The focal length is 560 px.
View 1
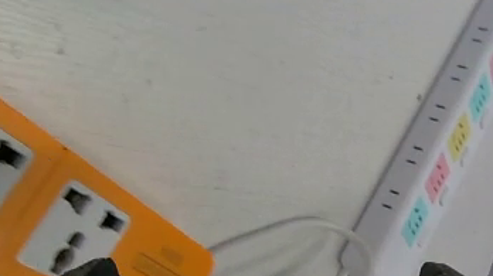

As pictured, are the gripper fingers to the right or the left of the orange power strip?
Right
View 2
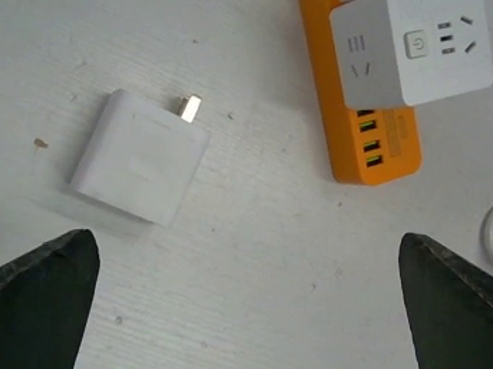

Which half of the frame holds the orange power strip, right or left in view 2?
Right
